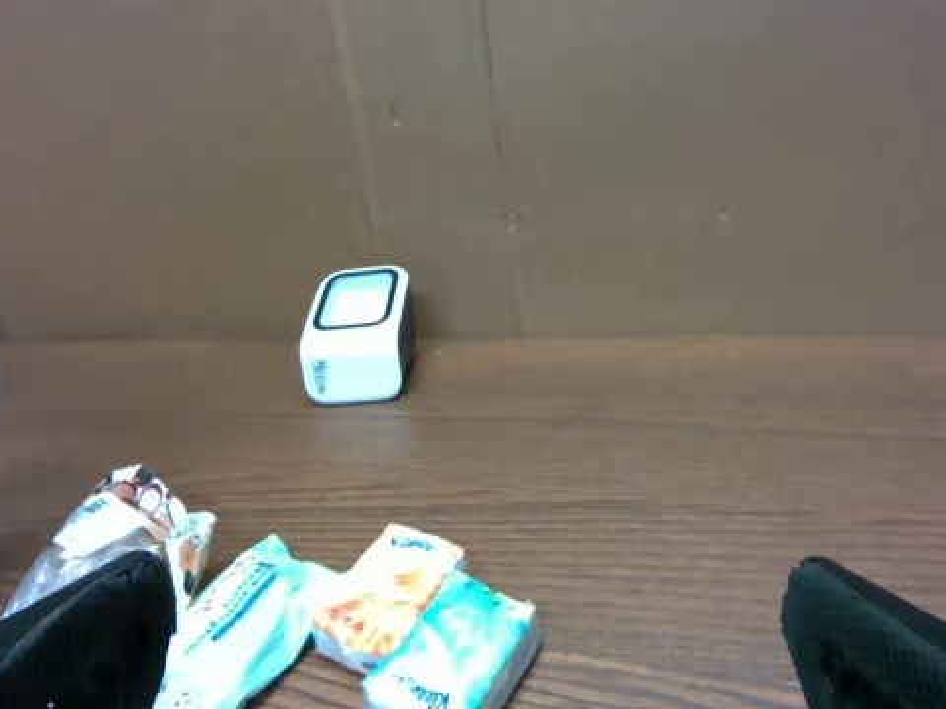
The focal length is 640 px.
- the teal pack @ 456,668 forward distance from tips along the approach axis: 11.9 cm
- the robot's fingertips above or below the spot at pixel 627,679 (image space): above
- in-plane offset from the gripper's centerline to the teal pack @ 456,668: 1.2 cm to the left; 16.4 cm down
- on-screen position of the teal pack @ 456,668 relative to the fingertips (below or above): below
